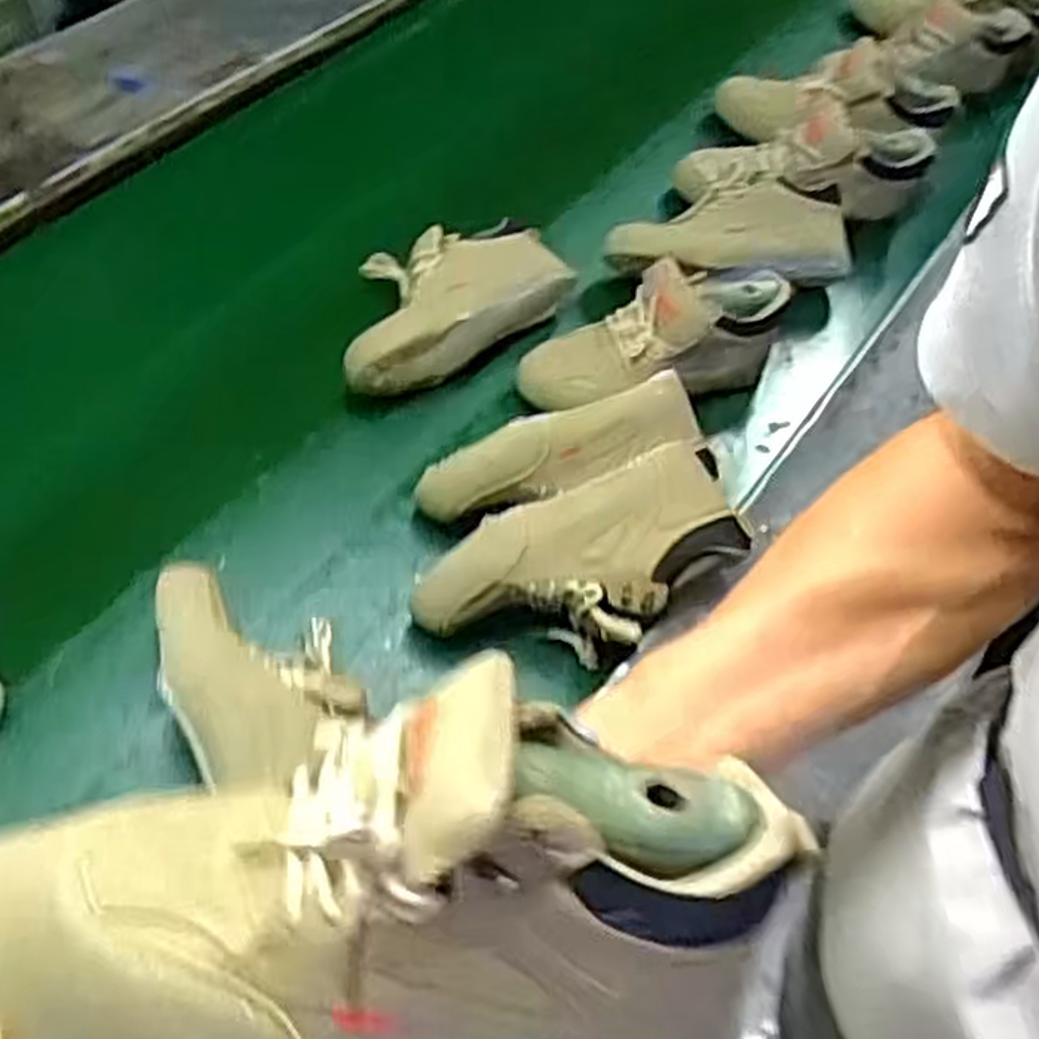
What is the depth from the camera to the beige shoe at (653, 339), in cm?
104.5
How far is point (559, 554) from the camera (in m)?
0.821
